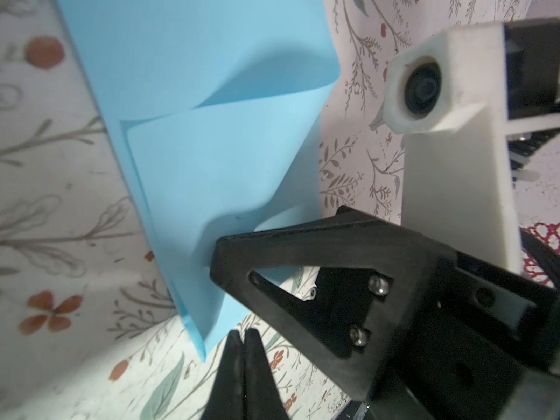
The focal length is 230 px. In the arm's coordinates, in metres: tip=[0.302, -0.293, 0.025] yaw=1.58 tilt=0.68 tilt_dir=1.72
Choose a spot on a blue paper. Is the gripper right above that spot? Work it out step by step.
Blue paper: pixel (212, 79)
Where the gripper would land: (212, 308)
Error right in the picture ≈ 0.004 m
Error up in the picture ≈ 0.090 m
Picture right, in the arm's axes = (cos(yaw), sin(yaw)) = (cos(1.58), sin(1.58)) = (-0.009, 1.000)
Picture up, in the arm's axes = (-sin(yaw), cos(yaw)) = (-1.000, -0.009)
Move = error right × picture right + error up × picture up = 0.004 × (-0.009, 1.000) + 0.090 × (-1.000, -0.009) = (-0.090, 0.003) m
New position = tip + move = (0.302, -0.293) + (-0.090, 0.003) = (0.212, -0.290) m
Length of the move = √((-0.090)² + 0.003²) = 0.090 m
Lined up (within 0.02 m)? 0.090 ≥ 0.02, so no
